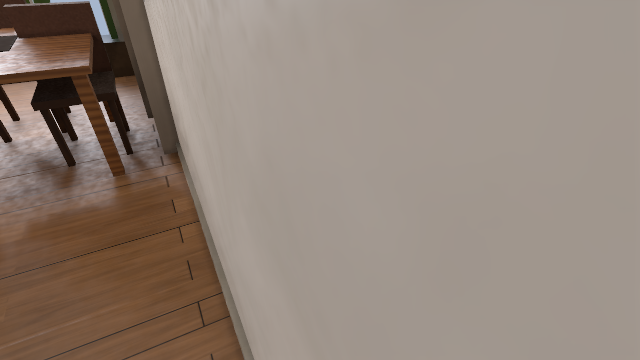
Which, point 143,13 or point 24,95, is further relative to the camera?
point 24,95

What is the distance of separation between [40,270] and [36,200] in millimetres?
606

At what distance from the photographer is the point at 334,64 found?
181mm

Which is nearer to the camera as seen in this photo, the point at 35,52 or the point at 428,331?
the point at 428,331

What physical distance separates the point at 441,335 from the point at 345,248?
0.288ft

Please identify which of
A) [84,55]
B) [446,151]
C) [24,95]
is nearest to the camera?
[446,151]

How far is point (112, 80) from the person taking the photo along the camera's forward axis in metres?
2.283

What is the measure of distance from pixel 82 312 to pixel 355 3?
1.821 meters

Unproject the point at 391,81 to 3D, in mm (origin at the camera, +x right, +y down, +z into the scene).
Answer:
(30, -42, 142)

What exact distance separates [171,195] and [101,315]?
0.807 m

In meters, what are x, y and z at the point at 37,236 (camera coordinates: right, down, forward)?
(-1.517, 0.303, 1.801)

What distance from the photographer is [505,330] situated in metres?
0.121

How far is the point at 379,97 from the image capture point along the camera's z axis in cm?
15.2

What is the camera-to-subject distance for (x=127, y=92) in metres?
3.252

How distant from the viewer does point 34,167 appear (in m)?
2.271

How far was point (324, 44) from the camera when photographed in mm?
185

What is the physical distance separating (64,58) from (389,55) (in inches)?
91.42

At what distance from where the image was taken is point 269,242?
1.499 ft

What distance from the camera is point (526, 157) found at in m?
0.097

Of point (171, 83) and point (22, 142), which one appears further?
point (22, 142)

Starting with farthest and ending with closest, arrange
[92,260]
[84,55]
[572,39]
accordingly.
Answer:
[84,55] > [92,260] > [572,39]

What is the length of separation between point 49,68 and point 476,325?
225.4 centimetres

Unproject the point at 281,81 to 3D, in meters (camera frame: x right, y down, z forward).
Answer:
(-0.030, -0.076, 0.259)
